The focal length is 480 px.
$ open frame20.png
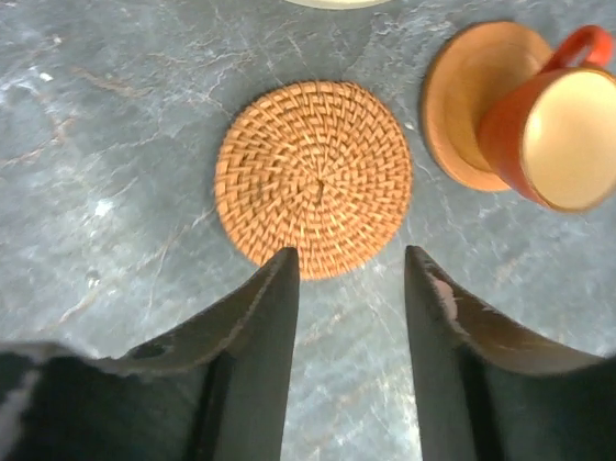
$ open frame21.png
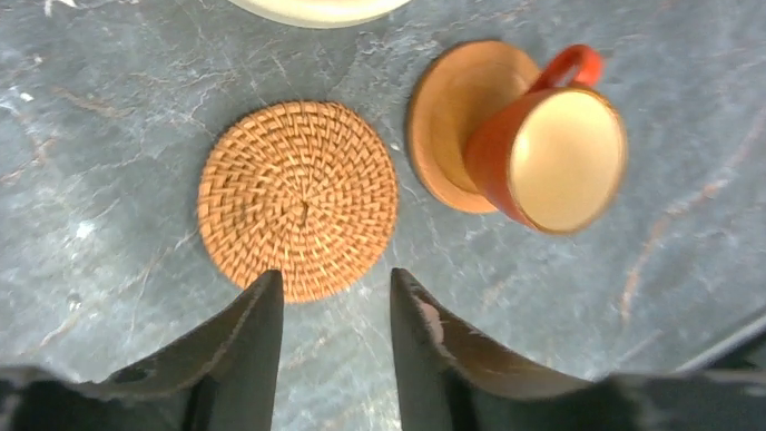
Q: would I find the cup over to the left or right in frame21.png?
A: Right
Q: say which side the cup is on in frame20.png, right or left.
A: Right
